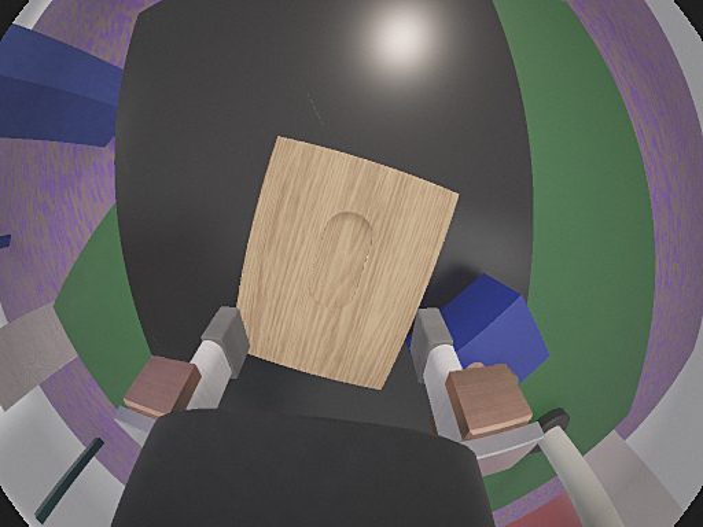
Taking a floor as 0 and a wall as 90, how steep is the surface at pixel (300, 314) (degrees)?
0
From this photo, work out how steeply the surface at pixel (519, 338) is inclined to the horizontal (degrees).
0
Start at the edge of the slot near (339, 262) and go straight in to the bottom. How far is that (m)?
0.004
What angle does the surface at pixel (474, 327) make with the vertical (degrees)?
1
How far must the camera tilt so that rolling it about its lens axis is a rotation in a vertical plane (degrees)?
77
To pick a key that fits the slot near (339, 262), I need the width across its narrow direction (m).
0.033
